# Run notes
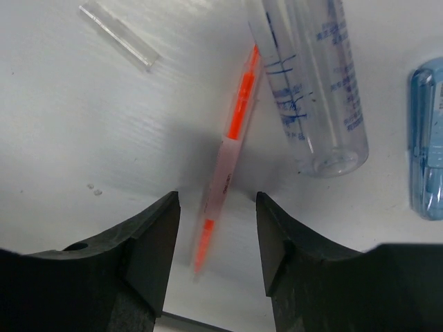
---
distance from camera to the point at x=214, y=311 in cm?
Approximately 19.4 cm.
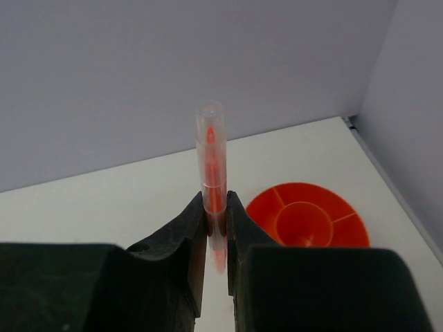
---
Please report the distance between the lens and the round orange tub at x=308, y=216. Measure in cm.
Approximately 32.0 cm.
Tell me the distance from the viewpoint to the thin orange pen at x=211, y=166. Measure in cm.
Approximately 11.4 cm.
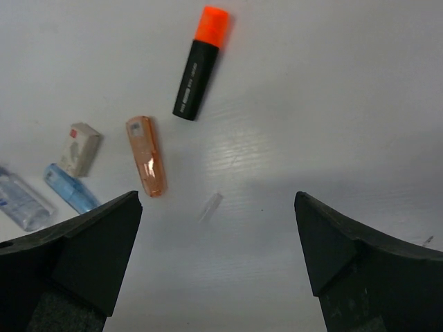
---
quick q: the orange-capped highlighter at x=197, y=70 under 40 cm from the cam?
Yep.
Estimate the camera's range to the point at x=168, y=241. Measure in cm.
Approximately 28.2 cm.
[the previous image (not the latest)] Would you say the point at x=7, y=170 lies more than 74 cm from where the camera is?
Nope.
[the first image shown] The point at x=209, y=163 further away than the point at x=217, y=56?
Yep.
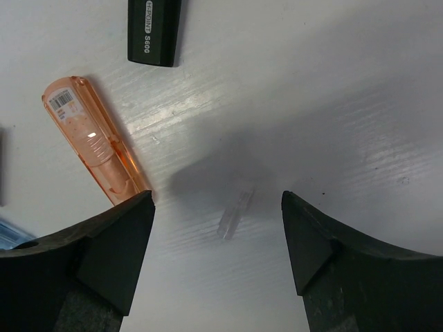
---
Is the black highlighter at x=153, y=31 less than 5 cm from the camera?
Nope.
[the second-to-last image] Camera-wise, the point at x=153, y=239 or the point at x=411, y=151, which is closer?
The point at x=411, y=151.
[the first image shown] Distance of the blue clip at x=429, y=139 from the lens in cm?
Approximately 12.1 cm.
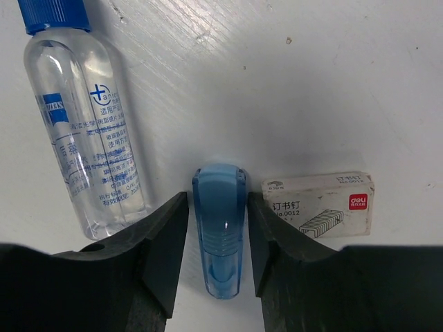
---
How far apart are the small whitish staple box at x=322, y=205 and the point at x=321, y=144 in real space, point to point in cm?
Approximately 3.0 cm.
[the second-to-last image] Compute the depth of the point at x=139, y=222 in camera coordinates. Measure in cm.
Approximately 12.6 cm.
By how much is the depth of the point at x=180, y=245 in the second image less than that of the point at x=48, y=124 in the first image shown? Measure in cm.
5.3 cm.
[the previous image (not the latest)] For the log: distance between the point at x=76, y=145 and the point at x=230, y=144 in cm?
Approximately 8.5 cm.
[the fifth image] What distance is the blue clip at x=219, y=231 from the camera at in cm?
Approximately 14.0 cm.
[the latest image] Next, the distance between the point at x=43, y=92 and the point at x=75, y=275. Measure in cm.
Approximately 8.9 cm.
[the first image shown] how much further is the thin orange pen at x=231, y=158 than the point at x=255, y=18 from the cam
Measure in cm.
Approximately 4.3 cm.
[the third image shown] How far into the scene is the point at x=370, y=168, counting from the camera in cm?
Approximately 22.4 cm.
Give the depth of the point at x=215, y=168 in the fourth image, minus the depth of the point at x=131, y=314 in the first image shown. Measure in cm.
7.8 cm.
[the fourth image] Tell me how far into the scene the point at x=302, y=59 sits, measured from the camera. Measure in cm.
Approximately 13.7 cm.
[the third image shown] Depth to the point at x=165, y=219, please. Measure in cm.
Approximately 28.3 cm.
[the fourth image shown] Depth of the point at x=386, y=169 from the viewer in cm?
Approximately 14.6 cm.
